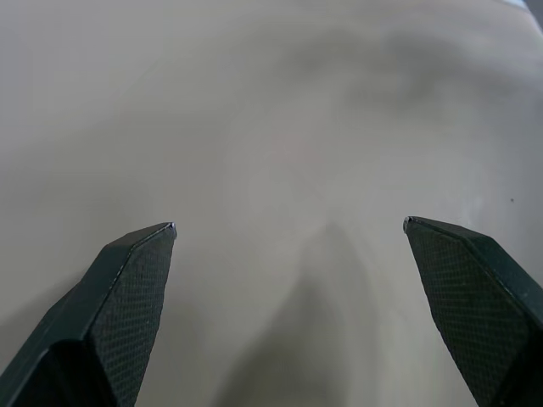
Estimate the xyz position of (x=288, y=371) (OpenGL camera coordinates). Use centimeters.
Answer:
(0.5, -5.0, -9.8)

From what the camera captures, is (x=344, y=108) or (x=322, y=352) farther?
(x=344, y=108)

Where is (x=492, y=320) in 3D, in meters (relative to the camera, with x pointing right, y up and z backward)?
(0.042, -0.023, -0.064)

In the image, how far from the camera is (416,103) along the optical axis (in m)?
0.208

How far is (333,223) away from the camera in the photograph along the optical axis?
12.9 cm

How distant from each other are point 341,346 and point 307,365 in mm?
13

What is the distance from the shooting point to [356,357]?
10.3cm

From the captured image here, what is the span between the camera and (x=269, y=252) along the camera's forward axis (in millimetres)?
116

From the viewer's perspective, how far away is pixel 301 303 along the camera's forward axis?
0.110 meters

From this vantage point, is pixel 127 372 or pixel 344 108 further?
pixel 344 108

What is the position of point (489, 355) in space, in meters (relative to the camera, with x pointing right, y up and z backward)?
(0.042, -0.030, -0.064)

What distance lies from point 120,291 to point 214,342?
39 mm

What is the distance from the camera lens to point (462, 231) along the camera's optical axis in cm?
8.0

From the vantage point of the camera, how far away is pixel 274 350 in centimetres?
10.0

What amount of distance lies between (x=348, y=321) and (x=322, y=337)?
0.011 metres

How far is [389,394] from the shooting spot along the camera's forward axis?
9.7 centimetres

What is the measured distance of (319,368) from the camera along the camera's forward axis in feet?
0.327

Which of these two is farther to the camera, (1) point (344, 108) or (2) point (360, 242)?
(1) point (344, 108)

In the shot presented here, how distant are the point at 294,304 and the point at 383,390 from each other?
1.41 inches

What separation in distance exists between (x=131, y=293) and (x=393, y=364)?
0.080 metres

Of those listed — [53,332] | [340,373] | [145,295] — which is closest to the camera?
[53,332]

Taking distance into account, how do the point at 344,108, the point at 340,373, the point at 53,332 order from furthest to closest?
the point at 344,108 → the point at 340,373 → the point at 53,332

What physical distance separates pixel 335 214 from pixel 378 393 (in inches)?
2.49
